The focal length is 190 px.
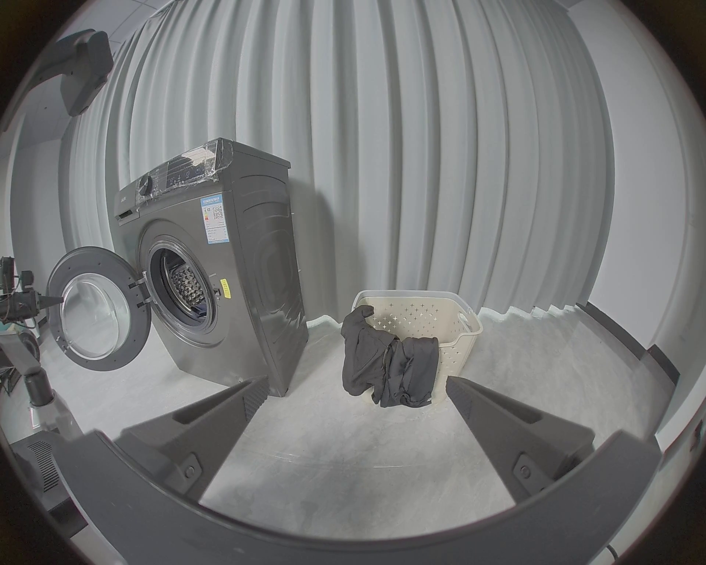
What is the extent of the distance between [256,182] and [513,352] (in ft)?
4.391

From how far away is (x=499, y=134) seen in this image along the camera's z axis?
63.5cm

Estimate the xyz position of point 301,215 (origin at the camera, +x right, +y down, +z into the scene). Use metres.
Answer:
(-0.247, -0.318, 0.869)

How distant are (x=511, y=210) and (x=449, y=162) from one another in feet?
1.455

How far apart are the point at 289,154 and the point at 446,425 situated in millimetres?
1262

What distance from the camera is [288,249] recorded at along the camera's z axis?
0.731 metres

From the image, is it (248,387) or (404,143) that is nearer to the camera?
(248,387)

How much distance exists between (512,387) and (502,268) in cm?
66.3

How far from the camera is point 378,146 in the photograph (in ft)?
2.407

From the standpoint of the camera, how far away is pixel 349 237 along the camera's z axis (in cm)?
92.9

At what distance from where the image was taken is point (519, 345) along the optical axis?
826 millimetres

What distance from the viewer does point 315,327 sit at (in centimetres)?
109.3

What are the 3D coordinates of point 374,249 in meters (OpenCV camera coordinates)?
(0.104, -0.162, 0.946)

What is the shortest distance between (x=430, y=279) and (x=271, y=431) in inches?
39.95

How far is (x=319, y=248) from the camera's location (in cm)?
97.6

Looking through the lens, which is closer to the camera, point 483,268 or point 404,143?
point 404,143

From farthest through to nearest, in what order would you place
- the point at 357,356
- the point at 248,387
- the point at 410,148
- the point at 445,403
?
the point at 410,148
the point at 445,403
the point at 357,356
the point at 248,387

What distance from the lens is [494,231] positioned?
83.4cm

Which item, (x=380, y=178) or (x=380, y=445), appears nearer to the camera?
(x=380, y=445)

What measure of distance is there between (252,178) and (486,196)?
1.018m

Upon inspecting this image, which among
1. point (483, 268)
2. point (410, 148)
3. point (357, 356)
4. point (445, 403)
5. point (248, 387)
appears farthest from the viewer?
point (483, 268)

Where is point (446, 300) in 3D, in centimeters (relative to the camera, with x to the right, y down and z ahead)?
(35.5, 7.2, 68.3)

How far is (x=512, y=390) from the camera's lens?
597 mm
